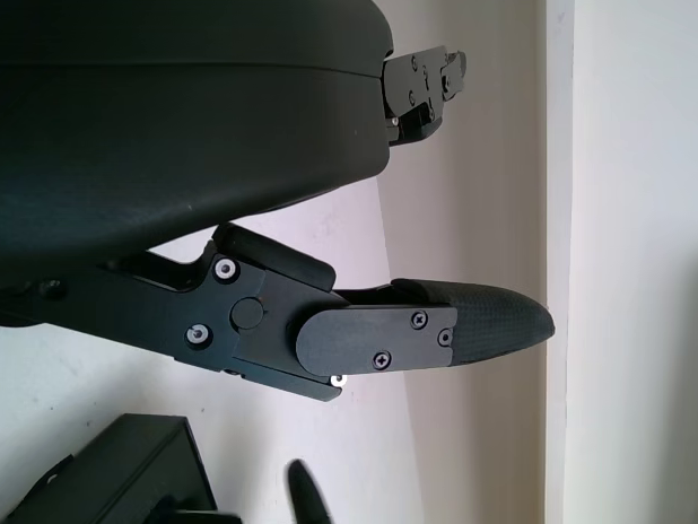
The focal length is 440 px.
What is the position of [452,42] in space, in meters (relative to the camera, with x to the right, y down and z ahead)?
(0.098, -0.209, 0.419)

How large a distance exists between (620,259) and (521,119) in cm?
19.8

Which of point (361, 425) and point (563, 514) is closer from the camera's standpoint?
point (361, 425)

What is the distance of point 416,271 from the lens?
0.528 meters

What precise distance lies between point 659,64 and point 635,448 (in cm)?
48.1

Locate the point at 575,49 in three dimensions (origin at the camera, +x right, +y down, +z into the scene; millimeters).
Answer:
(214, -201, 415)

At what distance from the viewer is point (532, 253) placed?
486 mm

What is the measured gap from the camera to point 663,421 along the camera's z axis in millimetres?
563

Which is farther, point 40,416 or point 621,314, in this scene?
point 621,314

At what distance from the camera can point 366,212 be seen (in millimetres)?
454

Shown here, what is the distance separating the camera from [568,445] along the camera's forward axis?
611 mm

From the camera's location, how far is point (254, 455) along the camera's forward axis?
0.271 m

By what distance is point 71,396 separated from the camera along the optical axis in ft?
0.546

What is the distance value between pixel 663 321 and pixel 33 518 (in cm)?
59.0

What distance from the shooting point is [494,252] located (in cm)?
49.6

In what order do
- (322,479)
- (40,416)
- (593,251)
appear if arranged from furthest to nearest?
(593,251), (322,479), (40,416)

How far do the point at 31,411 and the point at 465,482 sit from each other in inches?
25.48

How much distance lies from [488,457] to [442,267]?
1.017ft

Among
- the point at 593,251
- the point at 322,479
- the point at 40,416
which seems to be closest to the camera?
the point at 40,416

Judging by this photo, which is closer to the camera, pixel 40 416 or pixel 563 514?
pixel 40 416

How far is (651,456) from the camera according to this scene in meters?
0.590

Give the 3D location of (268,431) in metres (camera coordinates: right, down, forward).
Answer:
(-0.052, 0.109, 0.284)

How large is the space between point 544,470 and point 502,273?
11.92 inches
